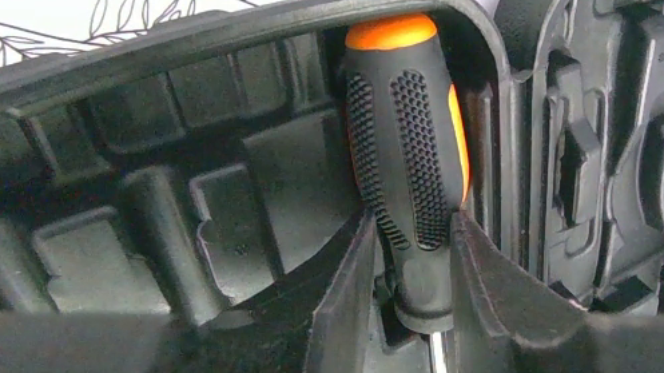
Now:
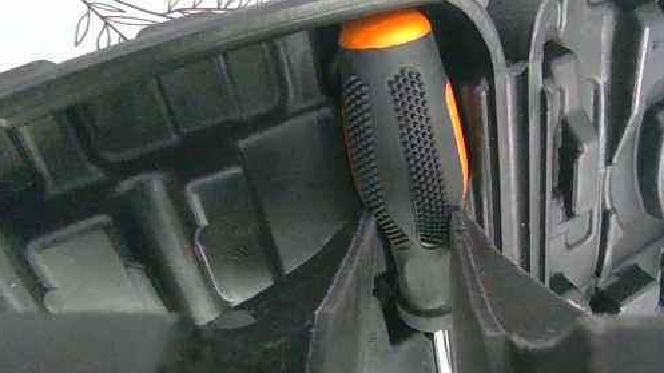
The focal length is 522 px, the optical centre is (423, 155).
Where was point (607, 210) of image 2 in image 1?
[607, 220]
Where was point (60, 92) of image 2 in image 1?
moved
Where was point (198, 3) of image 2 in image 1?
hidden
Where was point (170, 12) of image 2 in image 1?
hidden
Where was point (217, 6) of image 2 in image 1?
hidden
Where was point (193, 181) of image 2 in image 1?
moved
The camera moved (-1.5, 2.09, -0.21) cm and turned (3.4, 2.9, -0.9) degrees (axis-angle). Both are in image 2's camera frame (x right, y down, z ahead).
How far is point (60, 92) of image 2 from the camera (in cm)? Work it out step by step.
Match in image 1: it moved, so can't triangulate
Estimated depth ≈ 8.9 cm
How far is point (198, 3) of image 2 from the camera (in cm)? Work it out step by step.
Match in image 1: hidden, so can't triangulate
Estimated depth ≈ 12.1 cm
